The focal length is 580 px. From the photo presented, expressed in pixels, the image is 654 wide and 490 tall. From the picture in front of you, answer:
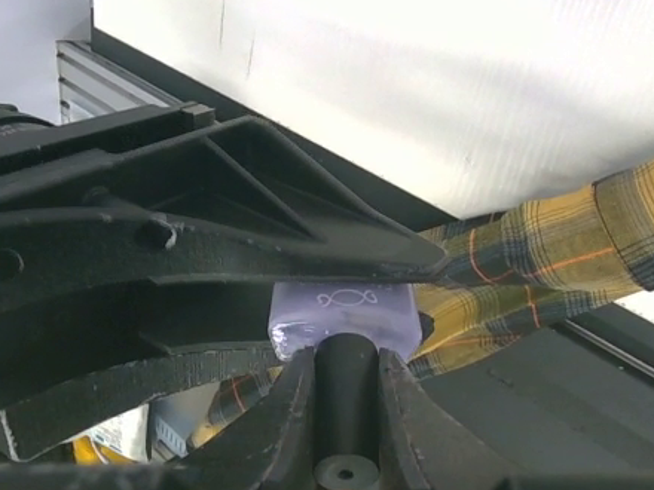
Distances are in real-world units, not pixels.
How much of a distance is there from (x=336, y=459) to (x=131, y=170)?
90 millimetres

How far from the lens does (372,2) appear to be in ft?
1.377

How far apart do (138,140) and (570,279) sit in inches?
9.82

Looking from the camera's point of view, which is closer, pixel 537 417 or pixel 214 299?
pixel 214 299

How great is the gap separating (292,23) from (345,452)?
1.381ft

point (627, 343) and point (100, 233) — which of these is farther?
point (627, 343)

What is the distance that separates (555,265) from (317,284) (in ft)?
0.700

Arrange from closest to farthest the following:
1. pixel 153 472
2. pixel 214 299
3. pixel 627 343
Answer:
1. pixel 153 472
2. pixel 214 299
3. pixel 627 343

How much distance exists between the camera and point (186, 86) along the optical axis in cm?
58.6

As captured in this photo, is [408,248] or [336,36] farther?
[336,36]

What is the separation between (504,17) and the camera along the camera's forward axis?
0.359m

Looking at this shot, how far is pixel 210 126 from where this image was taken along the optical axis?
0.177 metres

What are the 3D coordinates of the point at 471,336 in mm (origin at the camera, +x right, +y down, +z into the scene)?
(105, 66, 412)

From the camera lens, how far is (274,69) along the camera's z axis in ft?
1.641

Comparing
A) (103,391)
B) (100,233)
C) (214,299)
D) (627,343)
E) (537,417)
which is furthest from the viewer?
(537,417)

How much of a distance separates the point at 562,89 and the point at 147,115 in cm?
26.2

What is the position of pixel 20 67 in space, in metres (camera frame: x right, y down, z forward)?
(-0.359, -0.207, 0.708)

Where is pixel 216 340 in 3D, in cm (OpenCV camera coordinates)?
(-3.1, 2.7, 16.5)

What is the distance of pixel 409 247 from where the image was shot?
16.4cm

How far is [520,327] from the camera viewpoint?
0.394m

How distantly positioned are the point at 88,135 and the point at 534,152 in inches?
11.31

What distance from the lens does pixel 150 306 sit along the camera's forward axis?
0.577 ft

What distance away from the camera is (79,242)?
13.5 centimetres
